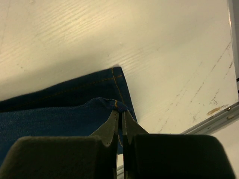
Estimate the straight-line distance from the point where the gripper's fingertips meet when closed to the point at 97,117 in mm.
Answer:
53

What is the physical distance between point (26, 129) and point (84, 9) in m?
0.167

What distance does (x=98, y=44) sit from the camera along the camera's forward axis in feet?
0.654

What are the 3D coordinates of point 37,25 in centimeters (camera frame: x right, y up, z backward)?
(-10.2, 7.9, -17.6)

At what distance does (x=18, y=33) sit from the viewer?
175 millimetres

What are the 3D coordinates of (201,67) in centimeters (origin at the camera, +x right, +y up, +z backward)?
(13.7, 3.9, -24.9)

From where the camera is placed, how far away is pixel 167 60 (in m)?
0.230

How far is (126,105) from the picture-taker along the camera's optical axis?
234 mm

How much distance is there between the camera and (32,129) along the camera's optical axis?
18.2 cm

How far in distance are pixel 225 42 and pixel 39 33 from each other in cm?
28.3

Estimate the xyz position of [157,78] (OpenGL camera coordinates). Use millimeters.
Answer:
(59, 20, -237)

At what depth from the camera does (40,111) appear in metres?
0.179

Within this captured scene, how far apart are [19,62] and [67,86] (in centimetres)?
6.6

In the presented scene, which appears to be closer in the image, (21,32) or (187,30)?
(21,32)

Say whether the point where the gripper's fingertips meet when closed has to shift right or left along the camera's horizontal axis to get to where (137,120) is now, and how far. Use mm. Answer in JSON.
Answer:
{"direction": "right", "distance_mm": 30}

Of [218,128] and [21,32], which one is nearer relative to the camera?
[21,32]

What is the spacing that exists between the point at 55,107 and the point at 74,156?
0.171 meters

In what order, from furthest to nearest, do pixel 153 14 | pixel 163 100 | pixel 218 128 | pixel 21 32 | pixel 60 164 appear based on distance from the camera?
pixel 218 128, pixel 163 100, pixel 153 14, pixel 21 32, pixel 60 164

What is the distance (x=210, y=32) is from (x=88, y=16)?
0.189 meters

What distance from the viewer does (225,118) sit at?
0.308 m

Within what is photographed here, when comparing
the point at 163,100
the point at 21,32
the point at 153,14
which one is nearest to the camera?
the point at 21,32

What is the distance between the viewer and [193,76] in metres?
0.252

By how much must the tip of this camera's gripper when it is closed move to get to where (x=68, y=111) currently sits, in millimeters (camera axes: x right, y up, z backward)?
(-65, -4, -38)

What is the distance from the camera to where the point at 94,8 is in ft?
0.604

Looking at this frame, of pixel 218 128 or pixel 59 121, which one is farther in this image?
pixel 218 128

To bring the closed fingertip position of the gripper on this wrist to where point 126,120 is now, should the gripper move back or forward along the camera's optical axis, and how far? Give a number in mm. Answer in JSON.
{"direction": "back", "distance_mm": 39}

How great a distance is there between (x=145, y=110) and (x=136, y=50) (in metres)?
0.102
